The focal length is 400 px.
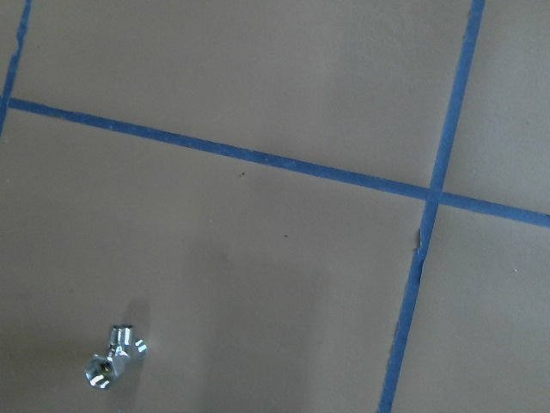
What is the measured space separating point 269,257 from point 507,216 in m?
0.196

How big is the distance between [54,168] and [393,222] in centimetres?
31.1

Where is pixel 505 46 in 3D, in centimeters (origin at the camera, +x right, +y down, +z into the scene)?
(18.8, -13.1, 32.5)

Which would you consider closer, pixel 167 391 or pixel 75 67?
pixel 167 391

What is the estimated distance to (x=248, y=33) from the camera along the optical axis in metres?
0.354

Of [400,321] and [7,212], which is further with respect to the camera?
[7,212]

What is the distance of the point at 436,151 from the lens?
328mm

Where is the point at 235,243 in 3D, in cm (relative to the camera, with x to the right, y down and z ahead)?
(-3.5, 3.3, 34.5)

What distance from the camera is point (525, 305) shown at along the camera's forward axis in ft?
1.028

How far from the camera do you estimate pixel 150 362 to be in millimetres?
349

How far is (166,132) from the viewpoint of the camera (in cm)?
35.9

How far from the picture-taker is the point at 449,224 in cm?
32.4

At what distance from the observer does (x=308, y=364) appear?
33.2cm

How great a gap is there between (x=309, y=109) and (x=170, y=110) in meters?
0.126

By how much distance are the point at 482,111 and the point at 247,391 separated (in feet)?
0.999

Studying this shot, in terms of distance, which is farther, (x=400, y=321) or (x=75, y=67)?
(x=75, y=67)

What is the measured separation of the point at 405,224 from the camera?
12.92 inches

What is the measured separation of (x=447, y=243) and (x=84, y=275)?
31.8cm

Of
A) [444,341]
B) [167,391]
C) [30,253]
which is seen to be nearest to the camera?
[444,341]

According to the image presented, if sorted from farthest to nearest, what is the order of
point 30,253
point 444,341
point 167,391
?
point 30,253, point 167,391, point 444,341

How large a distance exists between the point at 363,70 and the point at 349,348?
0.235 m

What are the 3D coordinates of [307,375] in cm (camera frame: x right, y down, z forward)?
(2.6, 14.2, 33.2)

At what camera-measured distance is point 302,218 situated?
339 millimetres
